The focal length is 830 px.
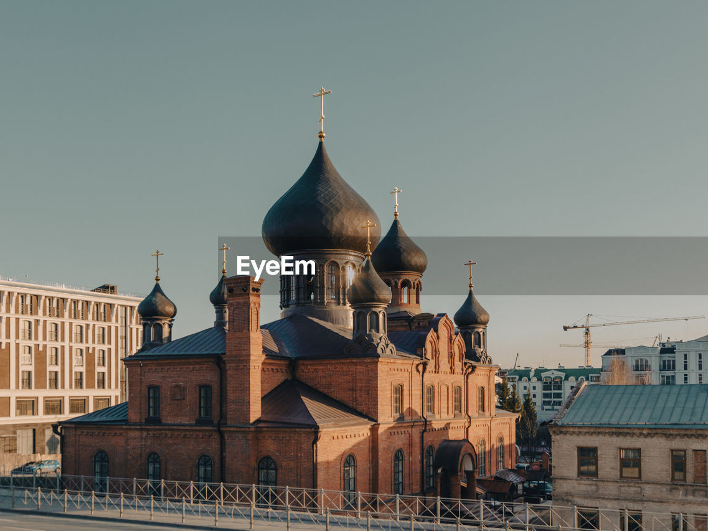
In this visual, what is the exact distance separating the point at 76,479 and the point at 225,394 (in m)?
8.09

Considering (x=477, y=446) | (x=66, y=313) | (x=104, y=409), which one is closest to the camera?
(x=104, y=409)

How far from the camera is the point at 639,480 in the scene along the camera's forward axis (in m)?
27.7

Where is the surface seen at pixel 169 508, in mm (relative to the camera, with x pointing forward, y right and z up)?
(28239, -6308, -8333)

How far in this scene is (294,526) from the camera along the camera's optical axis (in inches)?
1005

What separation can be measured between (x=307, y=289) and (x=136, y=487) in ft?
42.1

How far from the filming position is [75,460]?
35.4 meters

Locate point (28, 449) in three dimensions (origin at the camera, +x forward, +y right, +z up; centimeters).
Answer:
(7008, -2775, -1571)

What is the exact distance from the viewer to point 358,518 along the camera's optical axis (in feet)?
82.0

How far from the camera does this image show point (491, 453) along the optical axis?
155 feet

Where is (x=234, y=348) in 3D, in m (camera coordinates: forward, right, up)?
(32.10, -4.64, -3.24)

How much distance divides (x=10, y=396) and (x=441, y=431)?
43779mm

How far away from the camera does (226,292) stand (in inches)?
1287

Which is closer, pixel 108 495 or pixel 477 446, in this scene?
pixel 108 495

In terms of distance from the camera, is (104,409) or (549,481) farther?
(549,481)

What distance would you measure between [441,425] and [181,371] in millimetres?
13247

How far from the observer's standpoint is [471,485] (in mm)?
39180

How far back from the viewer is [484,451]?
46372 mm

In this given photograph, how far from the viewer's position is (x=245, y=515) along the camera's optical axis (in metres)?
27.3

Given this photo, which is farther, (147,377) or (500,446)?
(500,446)

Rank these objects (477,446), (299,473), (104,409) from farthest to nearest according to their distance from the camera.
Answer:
1. (477,446)
2. (104,409)
3. (299,473)

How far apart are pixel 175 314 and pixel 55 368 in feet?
127

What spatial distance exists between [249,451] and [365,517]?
500cm
